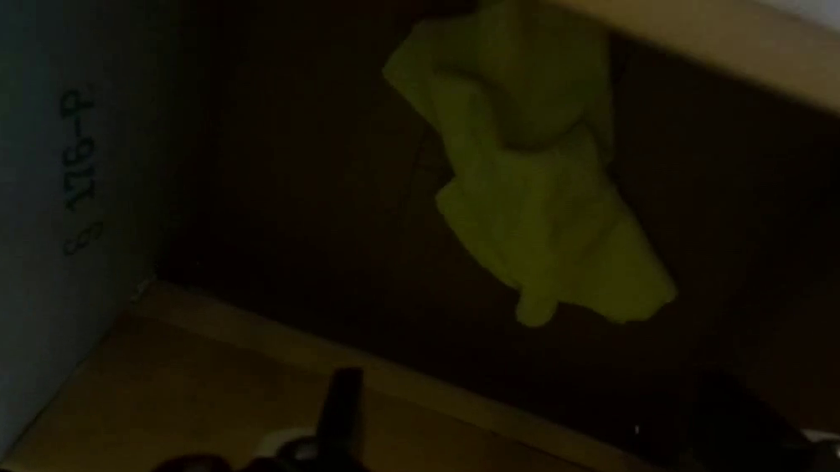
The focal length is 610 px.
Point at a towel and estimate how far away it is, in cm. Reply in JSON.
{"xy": [545, 201], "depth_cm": 44.9}
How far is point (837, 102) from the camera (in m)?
0.174
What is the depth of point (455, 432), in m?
0.466
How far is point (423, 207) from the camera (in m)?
0.515
